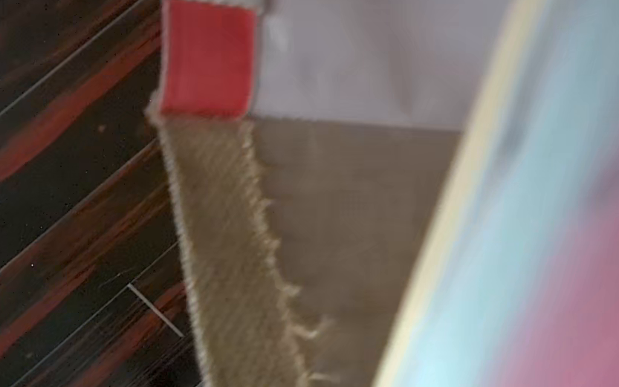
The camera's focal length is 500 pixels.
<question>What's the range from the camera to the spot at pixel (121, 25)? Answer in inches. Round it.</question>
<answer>19</answer>
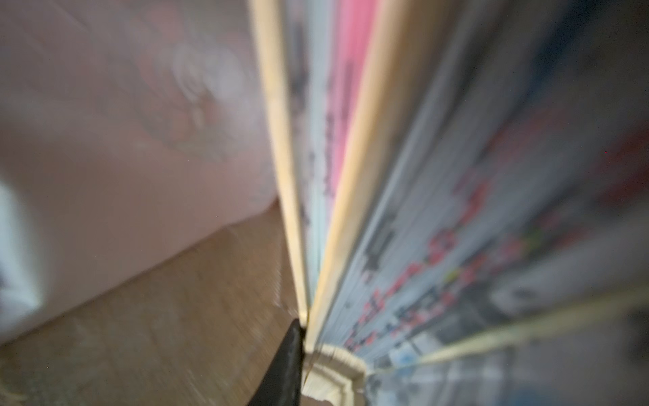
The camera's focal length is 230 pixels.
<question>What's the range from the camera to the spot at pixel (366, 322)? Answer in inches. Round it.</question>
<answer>4</answer>
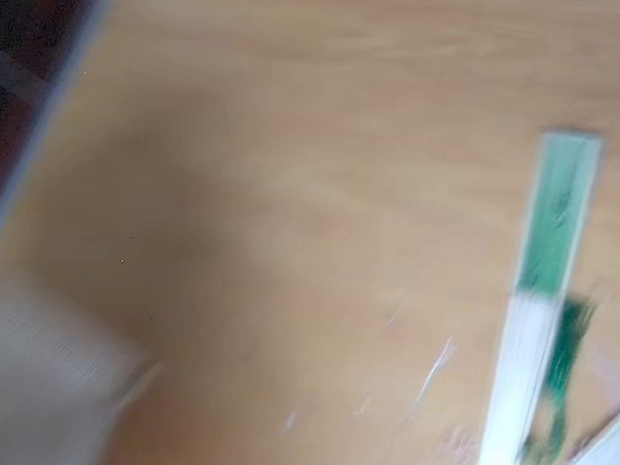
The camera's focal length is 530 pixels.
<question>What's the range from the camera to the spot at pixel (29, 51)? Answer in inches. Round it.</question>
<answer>24</answer>
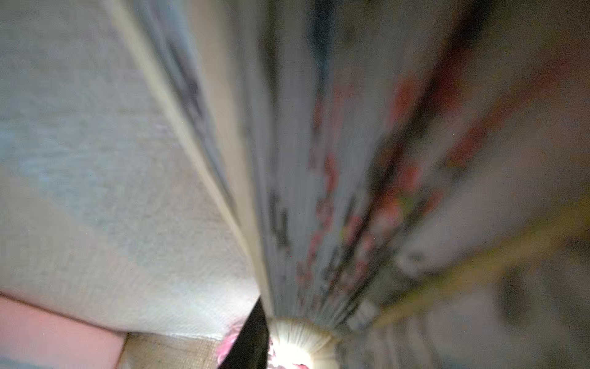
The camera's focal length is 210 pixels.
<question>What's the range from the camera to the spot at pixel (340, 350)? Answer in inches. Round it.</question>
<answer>9</answer>
